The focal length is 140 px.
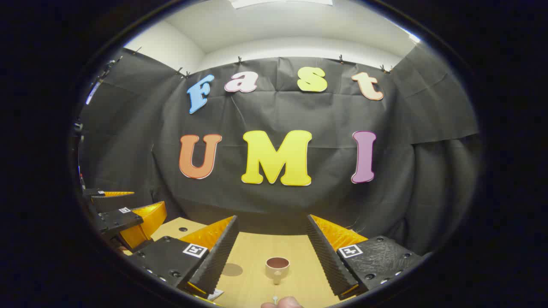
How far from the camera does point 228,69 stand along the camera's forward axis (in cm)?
75.6

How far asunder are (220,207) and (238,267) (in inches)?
15.58

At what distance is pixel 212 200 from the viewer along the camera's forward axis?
71.3 centimetres

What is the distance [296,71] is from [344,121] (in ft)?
1.583

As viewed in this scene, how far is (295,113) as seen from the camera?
2.276 ft

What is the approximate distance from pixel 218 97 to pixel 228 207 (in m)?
0.764

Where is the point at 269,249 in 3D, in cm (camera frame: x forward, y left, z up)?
(56.8, 1.0, -44.2)

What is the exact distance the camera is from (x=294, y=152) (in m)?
0.678

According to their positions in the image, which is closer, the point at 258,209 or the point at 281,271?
the point at 281,271

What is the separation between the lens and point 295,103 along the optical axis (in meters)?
0.696

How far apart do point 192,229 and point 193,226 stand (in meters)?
0.044

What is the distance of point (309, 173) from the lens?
0.667 meters

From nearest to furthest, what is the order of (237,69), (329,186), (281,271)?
1. (281,271)
2. (329,186)
3. (237,69)

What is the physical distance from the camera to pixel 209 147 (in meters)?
0.739

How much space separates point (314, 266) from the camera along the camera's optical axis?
0.405 m

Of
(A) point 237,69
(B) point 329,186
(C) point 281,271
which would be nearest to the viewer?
(C) point 281,271

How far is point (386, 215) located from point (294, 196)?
0.638 m

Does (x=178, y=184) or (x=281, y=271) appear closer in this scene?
(x=281, y=271)

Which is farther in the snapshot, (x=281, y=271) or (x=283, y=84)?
(x=283, y=84)

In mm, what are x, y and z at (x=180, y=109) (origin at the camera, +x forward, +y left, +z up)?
(712, 608, 434)

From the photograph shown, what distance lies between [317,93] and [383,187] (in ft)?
2.388

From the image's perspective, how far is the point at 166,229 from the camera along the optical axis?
0.573 metres

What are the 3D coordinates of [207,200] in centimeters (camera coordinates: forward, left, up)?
(71.5, 36.0, -21.2)
